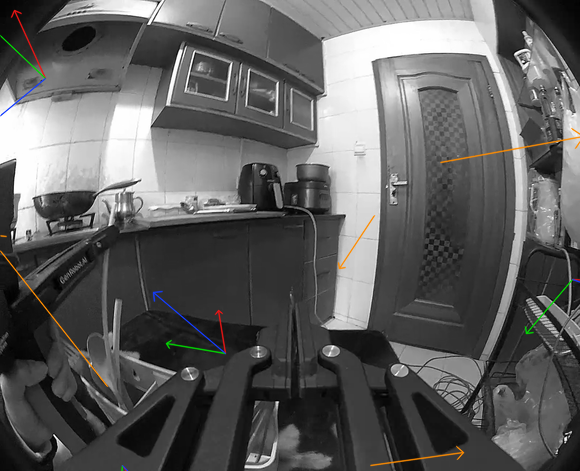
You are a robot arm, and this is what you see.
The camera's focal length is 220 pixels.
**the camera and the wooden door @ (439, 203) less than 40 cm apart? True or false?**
false

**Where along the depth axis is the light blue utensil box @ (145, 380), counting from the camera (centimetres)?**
16.6

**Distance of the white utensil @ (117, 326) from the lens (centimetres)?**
17.0

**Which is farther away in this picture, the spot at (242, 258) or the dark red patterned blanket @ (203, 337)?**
spot at (242, 258)

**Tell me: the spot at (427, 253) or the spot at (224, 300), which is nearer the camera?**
spot at (224, 300)

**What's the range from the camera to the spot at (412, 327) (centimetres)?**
117.0

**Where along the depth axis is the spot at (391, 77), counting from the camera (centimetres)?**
96.5

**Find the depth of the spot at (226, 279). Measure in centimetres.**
87.7

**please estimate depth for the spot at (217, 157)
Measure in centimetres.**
126.0

